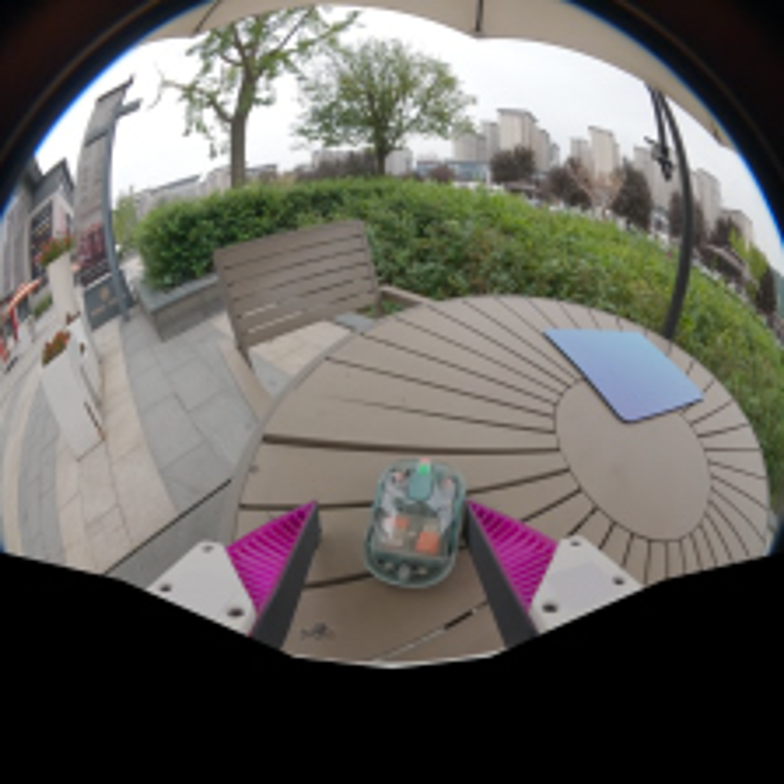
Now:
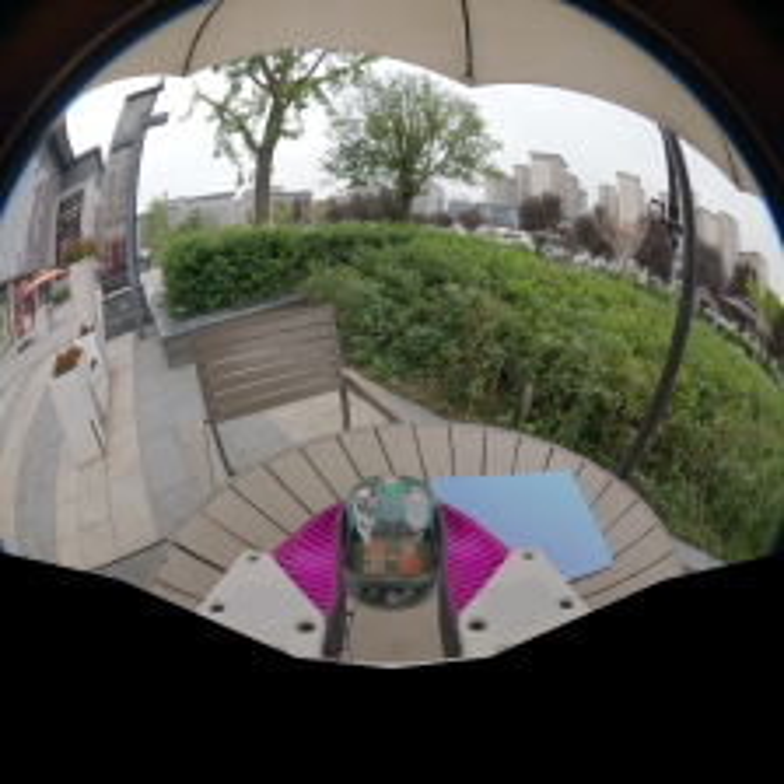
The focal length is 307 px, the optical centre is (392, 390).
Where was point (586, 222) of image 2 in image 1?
[560, 173]
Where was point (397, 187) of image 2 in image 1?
[372, 144]
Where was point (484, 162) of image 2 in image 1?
[459, 116]
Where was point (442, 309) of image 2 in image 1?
[443, 245]
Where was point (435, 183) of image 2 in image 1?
[407, 141]
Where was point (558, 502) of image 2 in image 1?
[644, 351]
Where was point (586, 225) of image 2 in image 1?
[561, 176]
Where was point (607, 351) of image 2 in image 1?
[611, 274]
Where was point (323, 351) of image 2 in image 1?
[357, 264]
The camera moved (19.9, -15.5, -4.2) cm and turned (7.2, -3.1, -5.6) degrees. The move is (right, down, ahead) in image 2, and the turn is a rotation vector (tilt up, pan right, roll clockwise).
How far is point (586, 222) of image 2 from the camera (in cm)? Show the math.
Same point in image 1: (560, 173)
Lens distortion: too large to triangulate
Estimated depth ≈ 414.6 cm
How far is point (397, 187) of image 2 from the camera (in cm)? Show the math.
Same point in image 1: (372, 144)
Lens distortion: too large to triangulate
Estimated depth ≈ 510.7 cm
